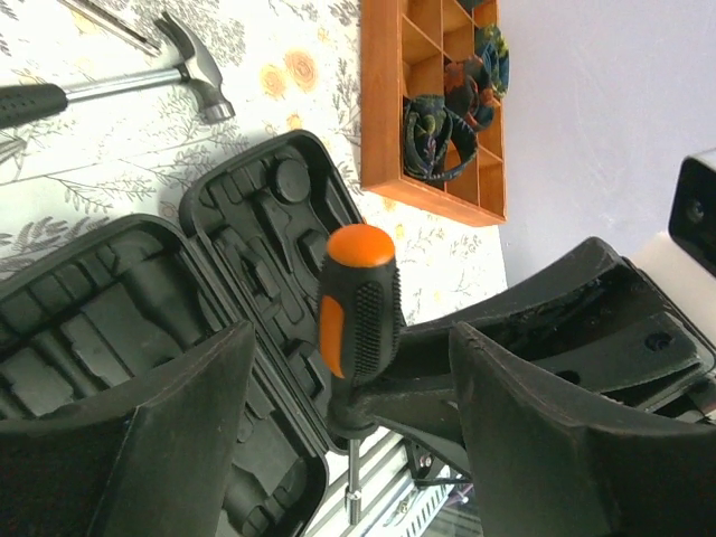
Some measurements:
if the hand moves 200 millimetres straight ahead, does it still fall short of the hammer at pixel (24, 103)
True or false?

false

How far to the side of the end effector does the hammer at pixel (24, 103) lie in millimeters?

left 168 millimetres

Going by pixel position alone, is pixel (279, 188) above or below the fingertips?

above

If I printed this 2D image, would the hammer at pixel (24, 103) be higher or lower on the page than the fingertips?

higher

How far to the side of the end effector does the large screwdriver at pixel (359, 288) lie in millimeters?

right 3 millimetres

